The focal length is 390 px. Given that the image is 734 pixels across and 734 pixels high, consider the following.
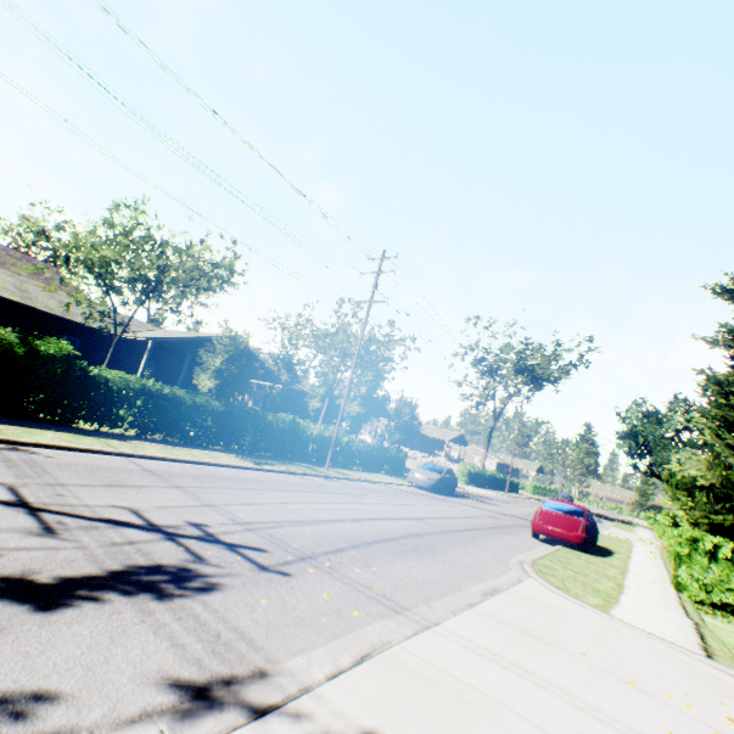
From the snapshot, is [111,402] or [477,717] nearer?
[477,717]

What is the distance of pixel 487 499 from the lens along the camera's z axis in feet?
93.4

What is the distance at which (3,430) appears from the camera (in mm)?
9052

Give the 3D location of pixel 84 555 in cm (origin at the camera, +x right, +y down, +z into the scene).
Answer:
(-312, 209, 427)

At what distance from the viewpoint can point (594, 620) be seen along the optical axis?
6.63 meters

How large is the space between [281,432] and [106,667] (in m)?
16.8

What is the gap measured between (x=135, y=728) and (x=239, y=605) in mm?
1806

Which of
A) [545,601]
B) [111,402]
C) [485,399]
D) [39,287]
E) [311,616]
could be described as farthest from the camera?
[485,399]

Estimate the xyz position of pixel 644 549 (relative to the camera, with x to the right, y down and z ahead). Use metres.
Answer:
(14.60, 9.67, 20.77)

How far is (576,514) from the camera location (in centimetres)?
1449

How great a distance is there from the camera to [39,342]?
1164 cm

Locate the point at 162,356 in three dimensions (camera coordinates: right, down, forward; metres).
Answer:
(-15.18, -0.75, 28.65)

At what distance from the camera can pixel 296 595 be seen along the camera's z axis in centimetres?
467

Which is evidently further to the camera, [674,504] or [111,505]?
[674,504]

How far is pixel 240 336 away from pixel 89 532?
60.7 ft

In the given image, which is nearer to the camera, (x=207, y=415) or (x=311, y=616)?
(x=311, y=616)

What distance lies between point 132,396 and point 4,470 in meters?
7.40

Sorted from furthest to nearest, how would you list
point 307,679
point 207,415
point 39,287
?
point 39,287 > point 207,415 > point 307,679

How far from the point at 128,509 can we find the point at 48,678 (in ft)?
13.4

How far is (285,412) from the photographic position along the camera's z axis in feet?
160

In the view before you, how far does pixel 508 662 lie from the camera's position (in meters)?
4.29

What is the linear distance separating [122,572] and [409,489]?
18.3 m

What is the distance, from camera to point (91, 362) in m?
25.1
